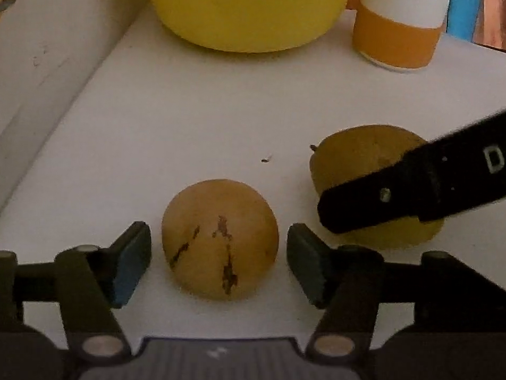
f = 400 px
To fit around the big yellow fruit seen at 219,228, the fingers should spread 0.04 m.
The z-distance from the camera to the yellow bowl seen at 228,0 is 0.25 m.
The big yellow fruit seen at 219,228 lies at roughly 0.13 m from the camera.
